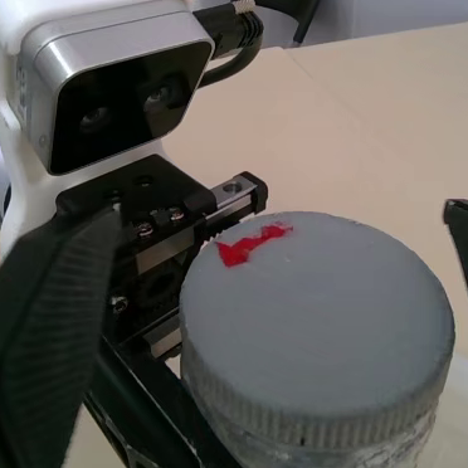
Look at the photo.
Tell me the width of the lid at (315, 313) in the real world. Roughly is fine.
roughly 43 mm
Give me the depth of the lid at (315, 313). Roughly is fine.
roughly 80 mm
